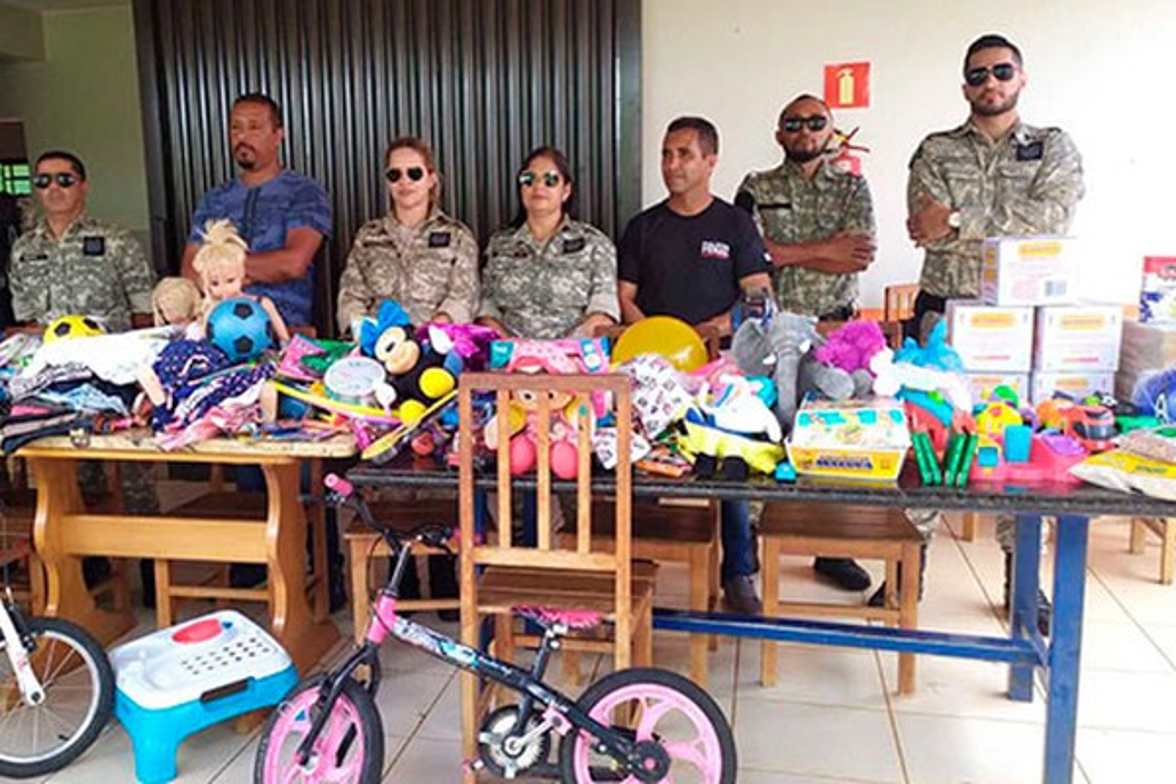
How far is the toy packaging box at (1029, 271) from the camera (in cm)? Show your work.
Opposite edges: (981, 271), (1079, 271)
Real size ≈ 25.1 cm
Apparent size = 1079 - 981 = 98 px
Focal length ≈ 1000 px
Depth = focal length · real size / apparent size = 1000 · 25.1 / 98 = 256.1 cm
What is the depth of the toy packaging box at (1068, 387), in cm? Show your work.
Opposite edges: (1030, 387), (1115, 387)
Real size ≈ 21.7 cm
Apparent size = 1115 - 1030 = 85 px
Depth = focal length · real size / apparent size = 1000 · 21.7 / 85 = 255.3 cm
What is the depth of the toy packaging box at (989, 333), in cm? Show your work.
Opposite edges: (948, 336), (1033, 336)
Real size ≈ 22.1 cm
Apparent size = 1033 - 948 = 85 px
Depth = focal length · real size / apparent size = 1000 · 22.1 / 85 = 260.0 cm
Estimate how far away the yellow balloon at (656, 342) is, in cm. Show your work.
Opposite edges: (612, 348), (709, 358)
Real size ≈ 24.3 cm
Apparent size = √((709 - 612)² + (358 - 348)²) = 98 px
Depth = focal length · real size / apparent size = 1000 · 24.3 / 98 = 248.0 cm
